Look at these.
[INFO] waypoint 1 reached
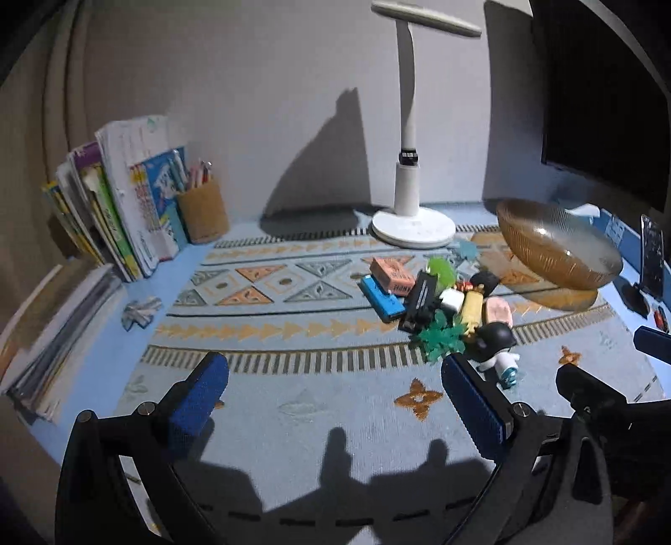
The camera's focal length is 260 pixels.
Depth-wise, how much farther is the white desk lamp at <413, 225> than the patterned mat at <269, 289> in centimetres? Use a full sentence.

In this image, the white desk lamp at <413, 225> is behind the patterned mat at <269, 289> by roughly 9.4 cm.

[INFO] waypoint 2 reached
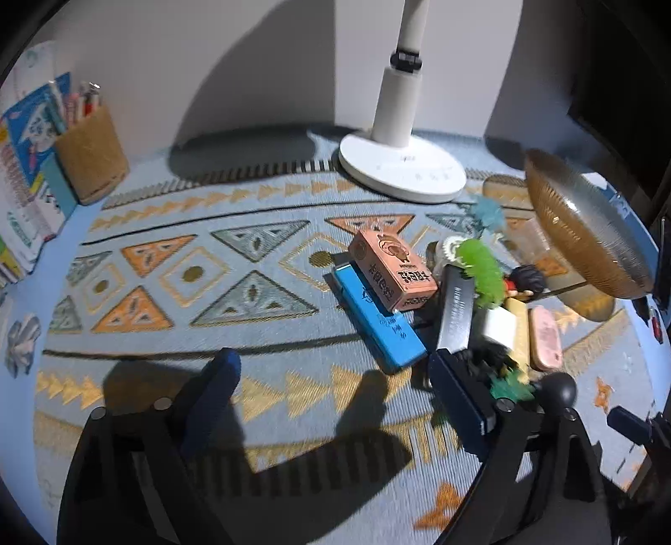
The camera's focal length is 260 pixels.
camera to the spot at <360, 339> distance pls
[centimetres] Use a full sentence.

From the lens, the spot at <360, 339> is about 15.5 cm away.

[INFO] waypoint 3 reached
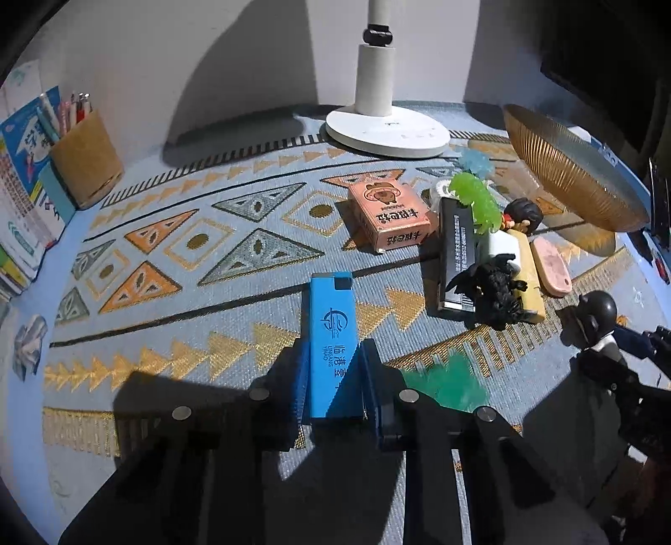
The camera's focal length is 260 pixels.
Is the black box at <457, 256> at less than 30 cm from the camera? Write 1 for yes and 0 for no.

1

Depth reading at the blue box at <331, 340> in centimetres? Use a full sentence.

The blue box at <331, 340> is at a depth of 12.0 cm.

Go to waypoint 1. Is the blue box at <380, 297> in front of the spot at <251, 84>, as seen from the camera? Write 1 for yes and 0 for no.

1

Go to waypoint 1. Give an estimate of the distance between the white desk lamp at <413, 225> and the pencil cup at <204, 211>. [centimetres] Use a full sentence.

The actual distance between the white desk lamp at <413, 225> and the pencil cup at <204, 211> is close to 40.4 cm.

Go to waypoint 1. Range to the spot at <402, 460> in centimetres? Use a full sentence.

From the lens, the spot at <402, 460> is about 15.6 cm away.

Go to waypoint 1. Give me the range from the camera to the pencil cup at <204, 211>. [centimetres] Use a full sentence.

In camera coordinates, the pencil cup at <204, 211> has a depth of 45.8 cm.

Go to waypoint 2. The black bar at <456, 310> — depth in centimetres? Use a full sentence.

The camera sees the black bar at <456, 310> at a depth of 14.5 cm.

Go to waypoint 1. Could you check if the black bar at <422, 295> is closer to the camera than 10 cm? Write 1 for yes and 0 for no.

0

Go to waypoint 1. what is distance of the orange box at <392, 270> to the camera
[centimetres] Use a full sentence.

From the lens, the orange box at <392, 270> is about 31.3 cm away.

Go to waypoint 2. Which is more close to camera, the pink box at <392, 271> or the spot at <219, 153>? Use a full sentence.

Of the pink box at <392, 271> and the spot at <219, 153>, the lower depth value goes to the pink box at <392, 271>.

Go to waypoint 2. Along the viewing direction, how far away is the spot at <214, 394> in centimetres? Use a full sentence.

The spot at <214, 394> sits 8.1 cm from the camera.

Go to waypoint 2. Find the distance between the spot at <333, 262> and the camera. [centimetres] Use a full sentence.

Along the camera's viewing axis, the spot at <333, 262> is 19.0 cm out.

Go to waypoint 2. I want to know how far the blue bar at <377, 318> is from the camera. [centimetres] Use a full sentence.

The camera sees the blue bar at <377, 318> at a depth of 15.1 cm.

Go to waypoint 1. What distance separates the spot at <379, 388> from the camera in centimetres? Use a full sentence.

The spot at <379, 388> sits 21.4 cm from the camera.

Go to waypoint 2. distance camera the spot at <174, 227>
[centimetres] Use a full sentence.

The camera sees the spot at <174, 227> at a depth of 20.2 cm.

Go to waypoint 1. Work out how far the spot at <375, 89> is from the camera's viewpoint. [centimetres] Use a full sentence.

The z-distance from the camera to the spot at <375, 89> is 39.2 cm.

